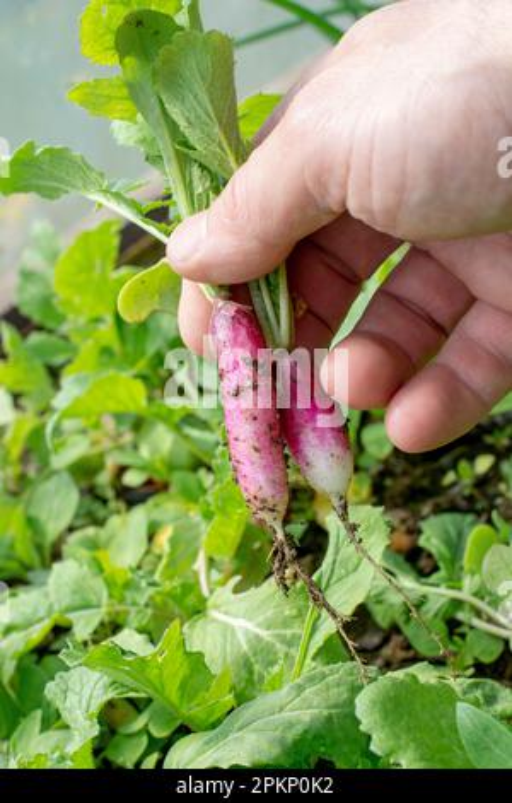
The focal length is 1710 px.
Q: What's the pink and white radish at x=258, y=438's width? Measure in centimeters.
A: 1.7 centimeters
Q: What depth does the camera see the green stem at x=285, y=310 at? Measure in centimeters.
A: 60.0 centimeters
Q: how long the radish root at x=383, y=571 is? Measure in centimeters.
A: 6.9 centimeters
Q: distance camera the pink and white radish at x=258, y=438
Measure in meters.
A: 0.591 meters
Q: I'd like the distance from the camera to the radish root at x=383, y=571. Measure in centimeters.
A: 58.0 centimeters
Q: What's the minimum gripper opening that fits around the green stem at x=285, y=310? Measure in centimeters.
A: 0.4 centimeters
